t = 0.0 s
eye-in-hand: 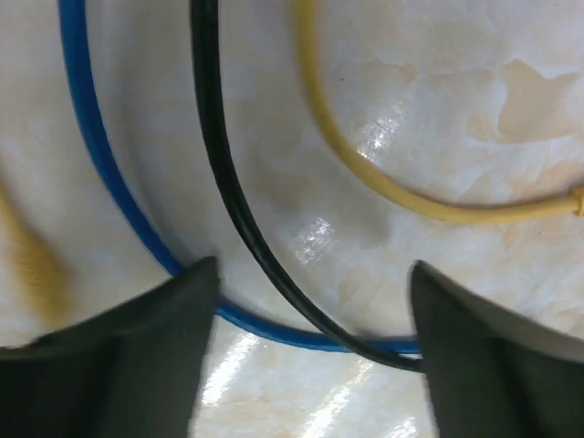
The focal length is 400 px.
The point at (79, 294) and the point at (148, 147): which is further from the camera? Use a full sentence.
Between the point at (79, 294) and the point at (148, 147), the more distant from the lens is the point at (79, 294).
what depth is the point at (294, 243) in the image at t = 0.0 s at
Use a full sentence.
The distance between the camera and the point at (294, 243) in the image at t = 0.0 s comes out to 0.153 m.
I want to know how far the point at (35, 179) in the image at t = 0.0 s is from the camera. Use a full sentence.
The point at (35, 179) in the image at t = 0.0 s lies at roughly 0.128 m from the camera.
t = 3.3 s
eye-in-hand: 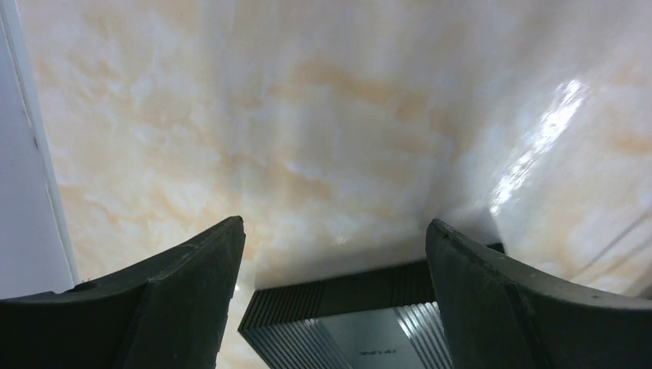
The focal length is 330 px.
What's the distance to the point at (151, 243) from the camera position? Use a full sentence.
The point at (151, 243) lies at roughly 0.198 m from the camera.
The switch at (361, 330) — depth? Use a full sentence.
The z-distance from the camera to the switch at (361, 330) is 0.161 m.
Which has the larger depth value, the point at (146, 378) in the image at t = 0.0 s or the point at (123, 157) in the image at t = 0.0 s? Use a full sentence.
When the point at (146, 378) in the image at t = 0.0 s and the point at (123, 157) in the image at t = 0.0 s are compared by camera distance, the farther is the point at (123, 157) in the image at t = 0.0 s.
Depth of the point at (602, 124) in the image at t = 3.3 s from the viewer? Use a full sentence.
Along the camera's viewing axis, the point at (602, 124) in the image at t = 3.3 s is 0.113 m out.
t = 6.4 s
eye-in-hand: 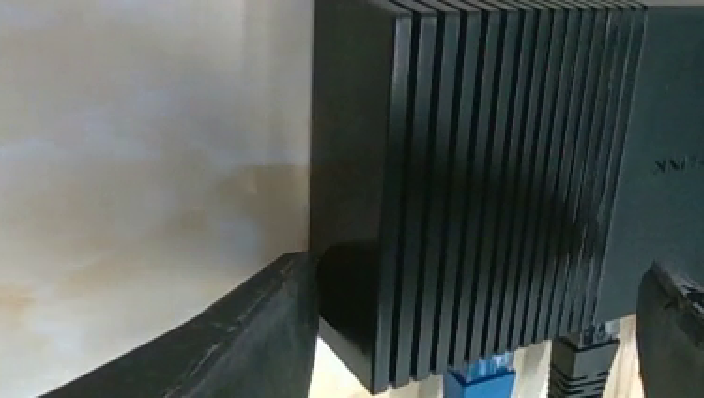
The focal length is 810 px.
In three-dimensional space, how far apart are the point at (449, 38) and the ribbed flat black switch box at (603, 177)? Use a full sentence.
distance from the point at (449, 38) to the ribbed flat black switch box at (603, 177) is roughly 0.045 m
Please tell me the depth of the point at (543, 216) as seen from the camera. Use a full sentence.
From the viewpoint of this photo, the point at (543, 216) is 0.141 m away.
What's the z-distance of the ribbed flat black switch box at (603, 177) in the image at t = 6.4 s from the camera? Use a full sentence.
From where the picture was taken, the ribbed flat black switch box at (603, 177) in the image at t = 6.4 s is about 0.144 m away.
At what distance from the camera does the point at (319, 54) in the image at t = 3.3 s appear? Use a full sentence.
From the look of it, the point at (319, 54) in the image at t = 3.3 s is 0.120 m from the camera.
